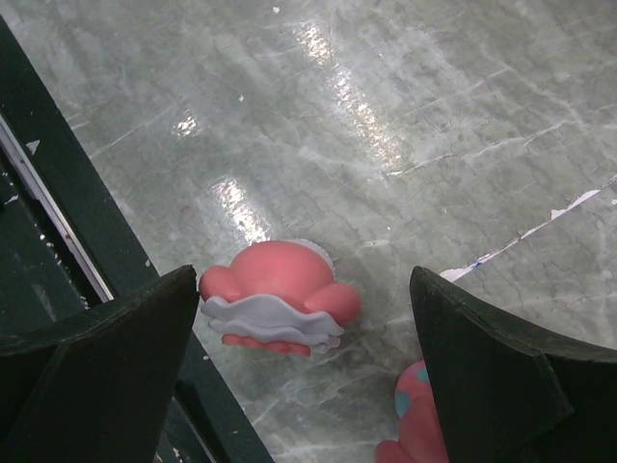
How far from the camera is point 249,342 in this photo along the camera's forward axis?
123mm

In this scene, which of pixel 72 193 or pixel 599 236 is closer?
pixel 599 236

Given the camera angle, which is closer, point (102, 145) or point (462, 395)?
point (462, 395)

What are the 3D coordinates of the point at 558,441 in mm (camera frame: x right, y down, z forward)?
(39, 34, 61)

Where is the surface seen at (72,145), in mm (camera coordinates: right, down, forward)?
(-125, -43, 193)

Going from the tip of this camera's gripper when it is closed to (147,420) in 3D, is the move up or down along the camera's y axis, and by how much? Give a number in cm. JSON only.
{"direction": "down", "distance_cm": 3.5}

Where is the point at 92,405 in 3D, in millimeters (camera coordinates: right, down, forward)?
(-48, 38, 81)

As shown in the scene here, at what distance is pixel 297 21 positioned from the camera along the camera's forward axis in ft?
0.580

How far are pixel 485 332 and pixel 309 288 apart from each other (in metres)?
0.059

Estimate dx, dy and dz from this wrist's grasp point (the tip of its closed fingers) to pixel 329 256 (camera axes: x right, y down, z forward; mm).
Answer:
(11, -6, 27)

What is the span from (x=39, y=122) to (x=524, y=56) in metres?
0.239

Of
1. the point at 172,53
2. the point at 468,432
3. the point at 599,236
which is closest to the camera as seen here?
the point at 468,432

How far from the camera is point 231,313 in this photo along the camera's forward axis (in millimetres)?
122

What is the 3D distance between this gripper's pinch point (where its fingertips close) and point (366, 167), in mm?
60

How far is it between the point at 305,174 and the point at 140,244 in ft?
0.295

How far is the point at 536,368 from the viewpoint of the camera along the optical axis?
62mm

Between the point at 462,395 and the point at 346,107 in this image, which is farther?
the point at 346,107

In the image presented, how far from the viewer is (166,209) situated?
7.29 inches

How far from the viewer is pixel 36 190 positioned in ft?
0.643

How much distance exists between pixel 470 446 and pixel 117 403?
85mm

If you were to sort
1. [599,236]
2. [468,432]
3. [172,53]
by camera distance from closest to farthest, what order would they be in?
[468,432]
[599,236]
[172,53]

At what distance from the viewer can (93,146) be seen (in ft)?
0.620

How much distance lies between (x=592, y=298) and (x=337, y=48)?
0.523ft

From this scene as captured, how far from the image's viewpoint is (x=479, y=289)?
16.9 cm

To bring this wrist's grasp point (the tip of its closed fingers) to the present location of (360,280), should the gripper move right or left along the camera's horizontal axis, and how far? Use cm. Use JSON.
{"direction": "right", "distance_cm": 2.6}

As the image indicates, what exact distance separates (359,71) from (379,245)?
80mm

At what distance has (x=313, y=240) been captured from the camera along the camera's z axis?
0.582ft
